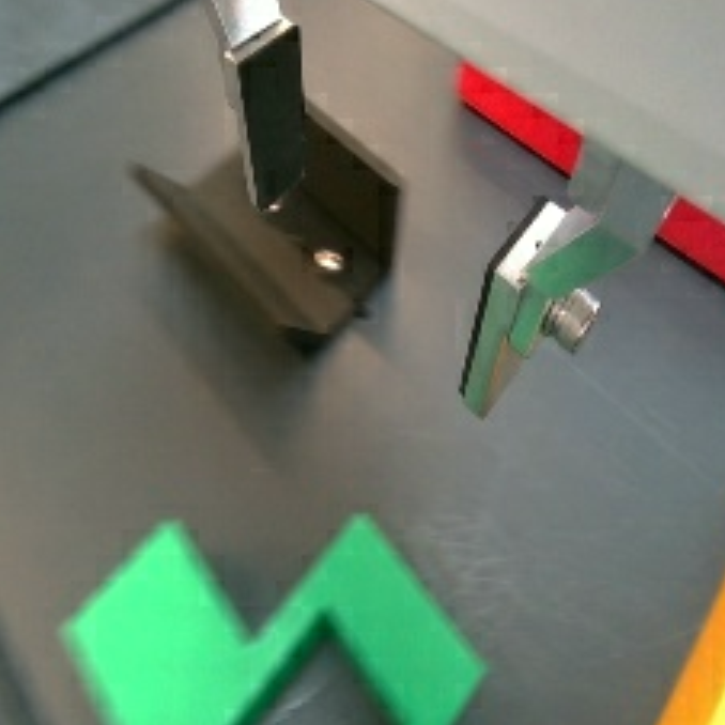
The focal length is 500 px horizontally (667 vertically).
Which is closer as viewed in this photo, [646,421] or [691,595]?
[691,595]

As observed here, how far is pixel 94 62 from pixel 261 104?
29.6cm

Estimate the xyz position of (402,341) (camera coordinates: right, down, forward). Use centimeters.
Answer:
(2.1, -0.8, 26.7)

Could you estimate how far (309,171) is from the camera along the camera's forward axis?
0.290m

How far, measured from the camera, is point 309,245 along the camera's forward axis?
0.287 m

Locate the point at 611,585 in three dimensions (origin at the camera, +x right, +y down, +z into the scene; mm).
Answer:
(107, 72, 217)

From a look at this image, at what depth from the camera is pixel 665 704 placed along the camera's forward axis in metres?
0.198

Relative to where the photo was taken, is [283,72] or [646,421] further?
[646,421]

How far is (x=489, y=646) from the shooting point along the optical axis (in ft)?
0.672

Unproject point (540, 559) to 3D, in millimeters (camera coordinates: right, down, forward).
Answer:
(78, 65, 221)

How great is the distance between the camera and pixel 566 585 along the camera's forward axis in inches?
8.52

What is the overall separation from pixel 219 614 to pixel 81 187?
237mm

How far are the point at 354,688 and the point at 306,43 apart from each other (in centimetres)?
33.9

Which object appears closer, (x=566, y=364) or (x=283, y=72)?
(x=283, y=72)

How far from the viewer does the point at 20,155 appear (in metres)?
0.320

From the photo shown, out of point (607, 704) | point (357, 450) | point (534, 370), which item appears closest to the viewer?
point (607, 704)

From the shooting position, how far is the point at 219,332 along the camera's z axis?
10.48 inches

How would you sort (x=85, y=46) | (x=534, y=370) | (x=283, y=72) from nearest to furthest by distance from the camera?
(x=283, y=72), (x=534, y=370), (x=85, y=46)

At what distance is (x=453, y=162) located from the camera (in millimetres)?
330

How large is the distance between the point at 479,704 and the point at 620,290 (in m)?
0.189

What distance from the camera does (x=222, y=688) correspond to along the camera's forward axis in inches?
6.58

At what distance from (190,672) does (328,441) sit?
3.91 inches

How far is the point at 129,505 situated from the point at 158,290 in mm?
96
